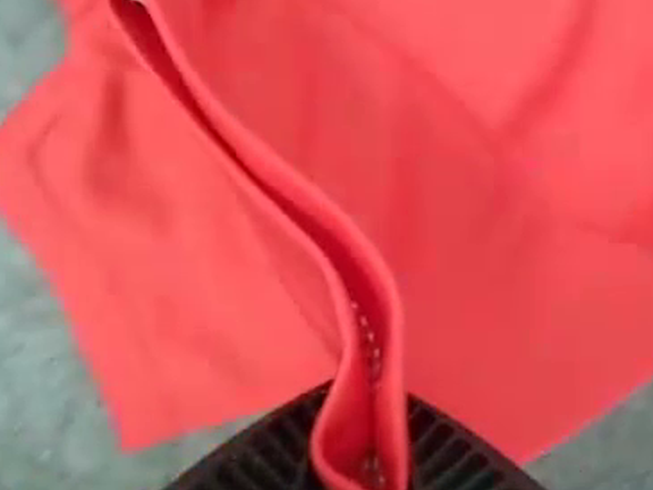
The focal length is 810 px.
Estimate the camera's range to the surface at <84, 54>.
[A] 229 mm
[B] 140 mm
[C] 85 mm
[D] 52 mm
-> A
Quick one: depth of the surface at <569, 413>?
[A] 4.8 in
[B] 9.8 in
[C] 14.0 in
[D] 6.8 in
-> B
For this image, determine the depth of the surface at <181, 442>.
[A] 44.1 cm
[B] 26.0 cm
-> B
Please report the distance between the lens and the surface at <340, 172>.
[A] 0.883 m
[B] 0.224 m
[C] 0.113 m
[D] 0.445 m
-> B
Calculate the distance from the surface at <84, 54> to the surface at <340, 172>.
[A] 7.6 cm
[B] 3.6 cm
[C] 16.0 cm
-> A
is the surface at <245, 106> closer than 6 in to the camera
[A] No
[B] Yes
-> A
